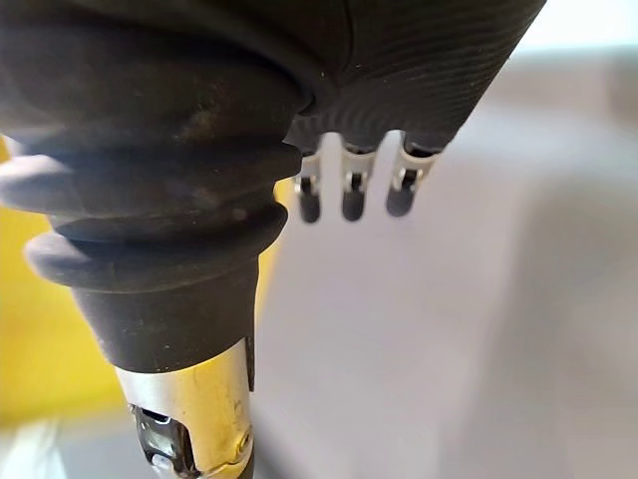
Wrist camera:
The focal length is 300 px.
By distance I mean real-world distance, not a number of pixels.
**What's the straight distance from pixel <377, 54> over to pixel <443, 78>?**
0.8 inches

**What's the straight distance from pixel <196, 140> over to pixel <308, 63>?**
0.9 inches

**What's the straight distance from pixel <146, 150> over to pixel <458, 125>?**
3.4 inches

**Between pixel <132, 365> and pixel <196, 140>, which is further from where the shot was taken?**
pixel <132, 365>

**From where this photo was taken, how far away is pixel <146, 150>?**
1.8 inches

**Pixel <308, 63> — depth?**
2.1 inches

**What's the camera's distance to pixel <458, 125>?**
3.6 inches

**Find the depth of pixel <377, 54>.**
2.4 inches

